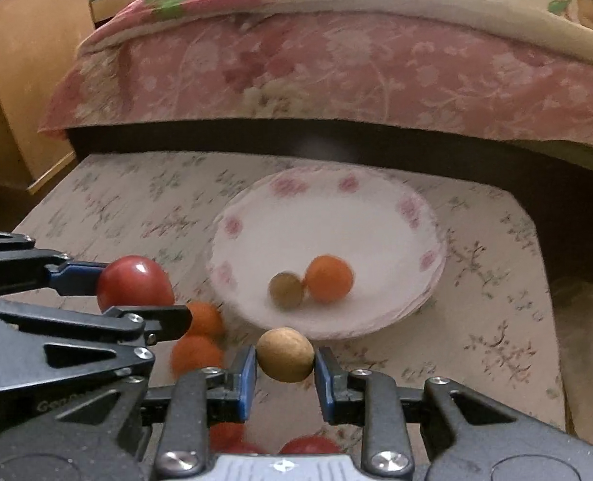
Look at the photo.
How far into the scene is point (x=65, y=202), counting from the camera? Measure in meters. Around 0.395 m
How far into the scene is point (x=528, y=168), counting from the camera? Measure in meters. Around 0.319 m
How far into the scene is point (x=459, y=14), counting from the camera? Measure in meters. Around 0.277 m
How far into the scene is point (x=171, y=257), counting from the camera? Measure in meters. Around 0.313 m
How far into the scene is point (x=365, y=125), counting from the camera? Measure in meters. Around 0.355 m
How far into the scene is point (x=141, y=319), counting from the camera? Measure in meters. Around 0.136 m
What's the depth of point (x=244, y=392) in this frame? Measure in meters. Around 0.098 m
